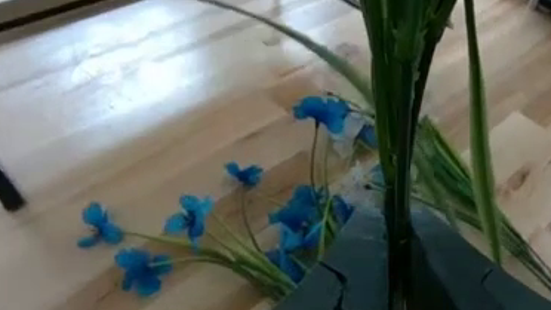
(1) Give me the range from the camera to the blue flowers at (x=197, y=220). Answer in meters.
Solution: 0.285 metres
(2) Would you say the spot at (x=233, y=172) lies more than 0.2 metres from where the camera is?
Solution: Yes
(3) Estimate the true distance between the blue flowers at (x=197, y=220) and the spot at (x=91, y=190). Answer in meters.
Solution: 0.137 metres
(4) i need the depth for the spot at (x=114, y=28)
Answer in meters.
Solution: 0.533 metres
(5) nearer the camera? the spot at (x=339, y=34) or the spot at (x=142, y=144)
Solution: The spot at (x=142, y=144)
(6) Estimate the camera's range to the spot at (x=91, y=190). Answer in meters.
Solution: 0.385 metres
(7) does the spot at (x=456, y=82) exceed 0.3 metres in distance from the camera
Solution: Yes
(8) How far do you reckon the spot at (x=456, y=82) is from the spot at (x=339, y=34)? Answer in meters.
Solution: 0.139 metres
